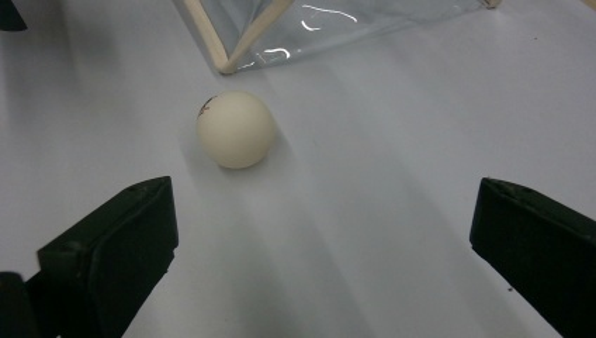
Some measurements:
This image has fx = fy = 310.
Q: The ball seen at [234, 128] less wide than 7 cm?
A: yes
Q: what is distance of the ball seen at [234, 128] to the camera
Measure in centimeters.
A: 14.2
